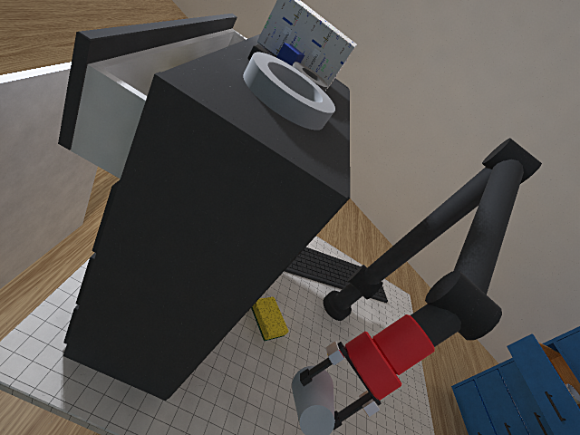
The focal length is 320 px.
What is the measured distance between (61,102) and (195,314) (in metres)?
0.755

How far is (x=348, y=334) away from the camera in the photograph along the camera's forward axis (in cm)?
94.4

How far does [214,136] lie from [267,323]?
1.983ft

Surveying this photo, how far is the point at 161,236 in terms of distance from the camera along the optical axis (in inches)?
13.88

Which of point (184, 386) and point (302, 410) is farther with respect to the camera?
point (184, 386)

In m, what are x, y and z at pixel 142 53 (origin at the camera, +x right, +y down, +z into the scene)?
(-0.159, -0.177, 0.345)

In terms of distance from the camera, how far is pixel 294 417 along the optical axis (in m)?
0.687

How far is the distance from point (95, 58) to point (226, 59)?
5.50 inches

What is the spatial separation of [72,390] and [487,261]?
0.682 meters

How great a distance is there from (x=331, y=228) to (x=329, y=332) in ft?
5.454

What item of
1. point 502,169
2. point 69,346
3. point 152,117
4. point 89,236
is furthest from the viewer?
point 89,236

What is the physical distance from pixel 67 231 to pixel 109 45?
129.2 centimetres

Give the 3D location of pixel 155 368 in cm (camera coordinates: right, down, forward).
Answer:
(-21.8, 24.4, 51.9)

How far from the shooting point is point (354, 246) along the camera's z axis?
2548mm

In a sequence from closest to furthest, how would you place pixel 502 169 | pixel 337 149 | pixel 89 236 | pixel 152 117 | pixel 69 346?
pixel 152 117, pixel 337 149, pixel 69 346, pixel 502 169, pixel 89 236

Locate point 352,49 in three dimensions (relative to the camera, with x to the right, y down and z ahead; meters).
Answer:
(0.093, -0.252, 0.481)

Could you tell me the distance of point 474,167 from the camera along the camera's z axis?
2.435 metres

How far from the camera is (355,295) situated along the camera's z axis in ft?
2.984

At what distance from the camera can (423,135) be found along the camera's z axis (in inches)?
103.46

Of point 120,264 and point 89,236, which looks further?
point 89,236

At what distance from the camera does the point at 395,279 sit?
2.545 meters

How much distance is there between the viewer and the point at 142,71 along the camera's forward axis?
1.170 feet

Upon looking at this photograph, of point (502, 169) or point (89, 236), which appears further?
point (89, 236)
